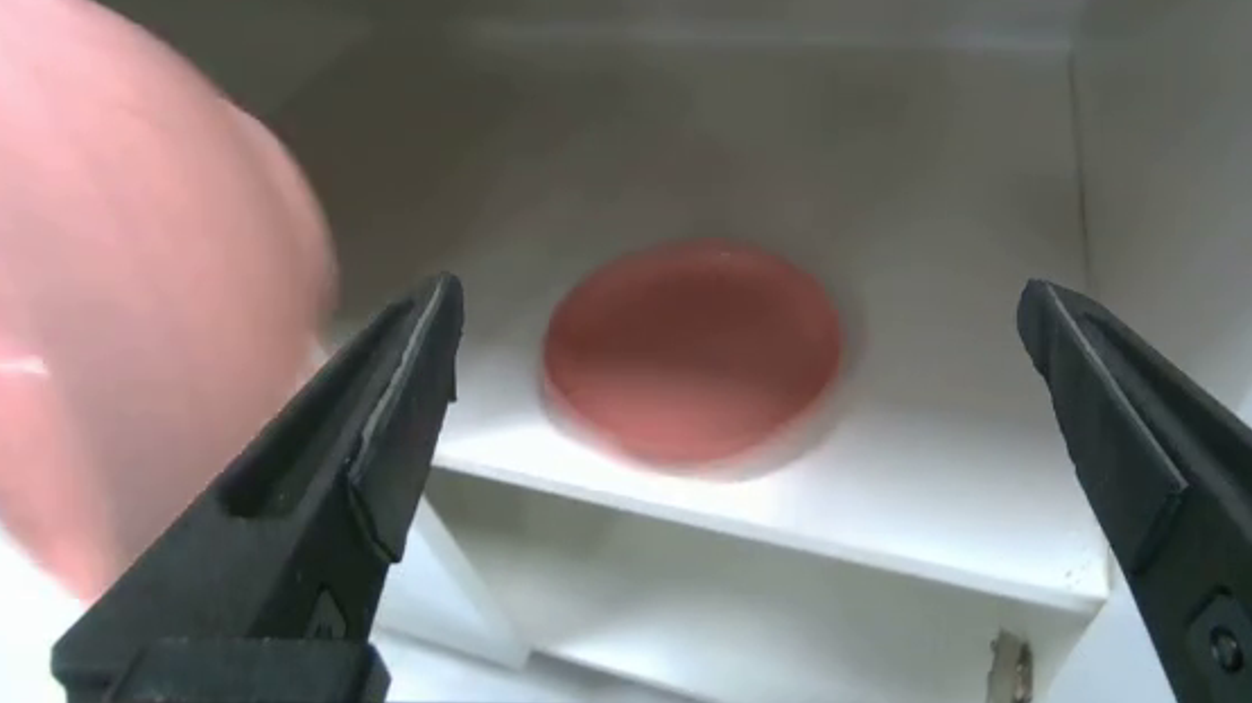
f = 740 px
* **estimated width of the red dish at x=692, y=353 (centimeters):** 18
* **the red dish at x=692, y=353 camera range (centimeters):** 45
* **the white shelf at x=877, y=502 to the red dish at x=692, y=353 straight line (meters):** 0.14
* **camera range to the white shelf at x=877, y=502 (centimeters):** 39
